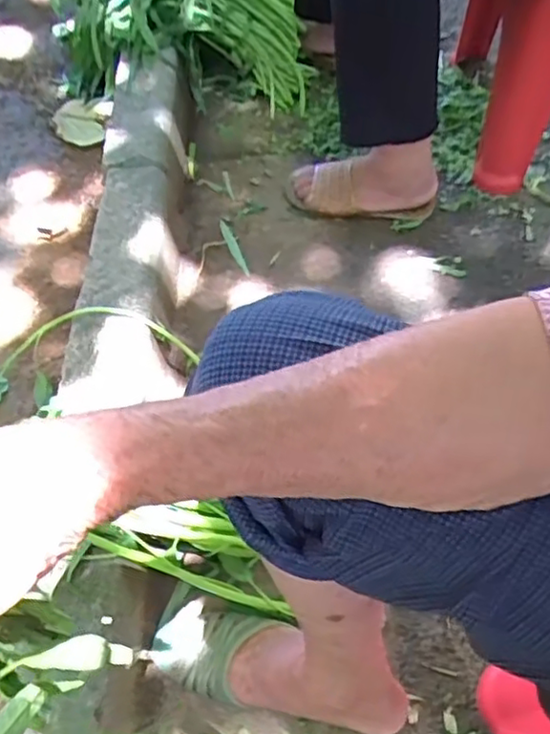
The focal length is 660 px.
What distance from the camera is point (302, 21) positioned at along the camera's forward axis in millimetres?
1209

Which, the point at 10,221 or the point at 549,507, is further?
the point at 10,221

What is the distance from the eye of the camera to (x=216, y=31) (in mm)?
1164

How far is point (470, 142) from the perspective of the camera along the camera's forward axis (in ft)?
3.728

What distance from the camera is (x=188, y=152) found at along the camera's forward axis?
1.143m

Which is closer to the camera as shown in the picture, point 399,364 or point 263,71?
point 399,364

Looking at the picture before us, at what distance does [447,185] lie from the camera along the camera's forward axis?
1.077 metres

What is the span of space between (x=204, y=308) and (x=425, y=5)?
0.460 metres

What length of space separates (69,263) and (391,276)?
47.5cm

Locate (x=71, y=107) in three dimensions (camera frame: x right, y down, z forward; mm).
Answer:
(-351, -443, 1189)

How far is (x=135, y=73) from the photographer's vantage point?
3.527ft

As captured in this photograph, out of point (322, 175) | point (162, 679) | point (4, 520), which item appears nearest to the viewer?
point (4, 520)

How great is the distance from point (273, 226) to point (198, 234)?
118mm

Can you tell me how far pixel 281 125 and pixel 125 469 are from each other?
43.16 inches

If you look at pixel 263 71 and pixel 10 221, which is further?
pixel 263 71

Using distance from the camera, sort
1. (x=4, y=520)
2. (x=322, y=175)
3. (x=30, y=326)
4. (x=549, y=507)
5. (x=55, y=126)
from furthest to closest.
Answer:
1. (x=55, y=126)
2. (x=322, y=175)
3. (x=30, y=326)
4. (x=549, y=507)
5. (x=4, y=520)

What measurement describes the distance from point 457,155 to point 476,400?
97.9 centimetres

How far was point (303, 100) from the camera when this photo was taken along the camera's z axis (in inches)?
46.75

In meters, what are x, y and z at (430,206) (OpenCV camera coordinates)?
(0.238, -0.243, 1.038)

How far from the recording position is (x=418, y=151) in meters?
0.962

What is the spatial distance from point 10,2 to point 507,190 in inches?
41.49

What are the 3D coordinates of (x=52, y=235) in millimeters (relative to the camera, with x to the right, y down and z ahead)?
(-339, -197, 1033)

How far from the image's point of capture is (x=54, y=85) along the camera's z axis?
1239 mm
